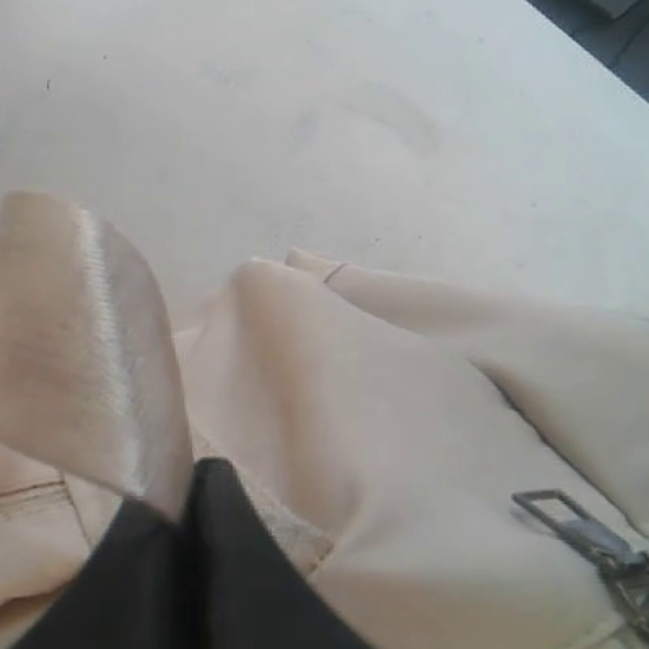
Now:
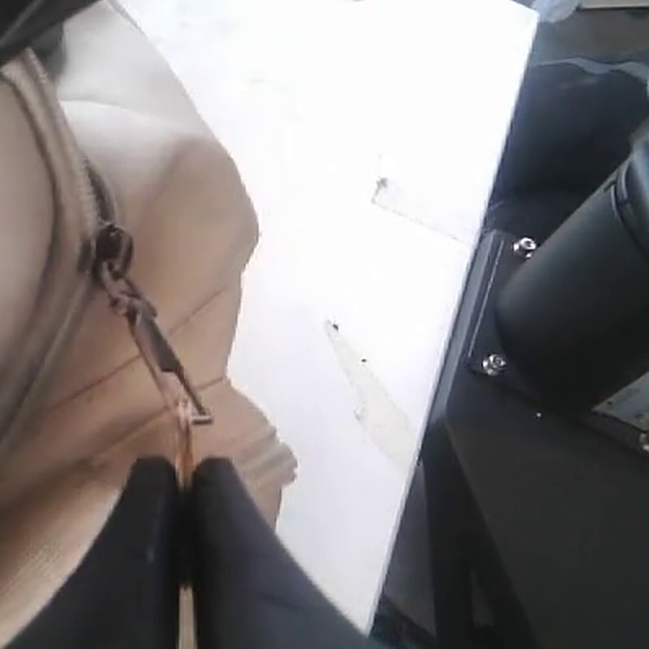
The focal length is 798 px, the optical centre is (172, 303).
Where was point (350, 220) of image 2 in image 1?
out of view
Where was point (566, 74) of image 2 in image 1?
out of view
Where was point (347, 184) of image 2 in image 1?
out of view
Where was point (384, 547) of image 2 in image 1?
out of view
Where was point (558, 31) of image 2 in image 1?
out of view
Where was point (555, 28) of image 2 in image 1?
out of view
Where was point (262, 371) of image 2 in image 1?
out of view
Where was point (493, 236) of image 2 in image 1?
out of view
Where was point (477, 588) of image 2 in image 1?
out of view
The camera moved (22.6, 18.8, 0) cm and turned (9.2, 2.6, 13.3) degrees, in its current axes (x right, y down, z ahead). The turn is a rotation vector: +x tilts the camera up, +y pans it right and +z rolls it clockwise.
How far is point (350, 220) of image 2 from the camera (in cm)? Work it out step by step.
Same point in image 1: out of view, so can't triangulate
Estimated depth ≈ 38.3 cm
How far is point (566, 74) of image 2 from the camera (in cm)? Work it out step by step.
Same point in image 1: out of view, so can't triangulate
Estimated depth ≈ 65.8 cm
